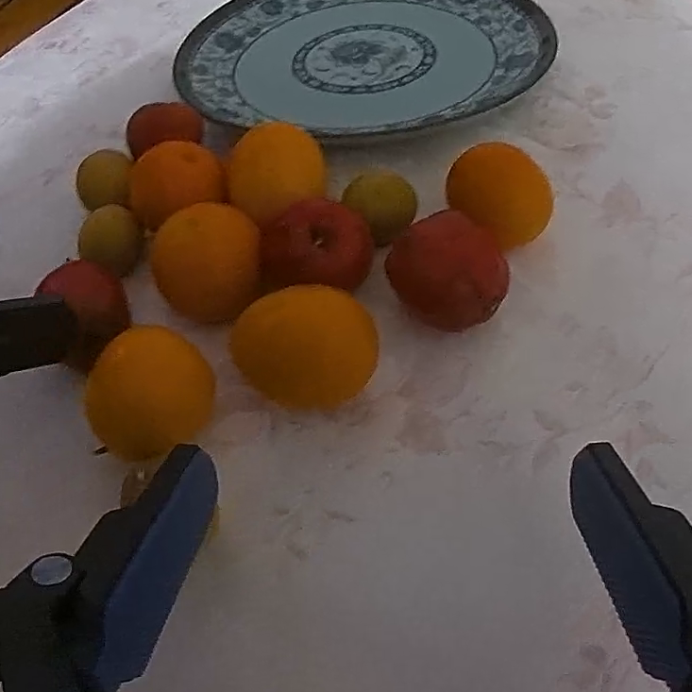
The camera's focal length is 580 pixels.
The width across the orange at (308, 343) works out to 38 millimeters.
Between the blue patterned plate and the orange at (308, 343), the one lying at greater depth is the blue patterned plate.
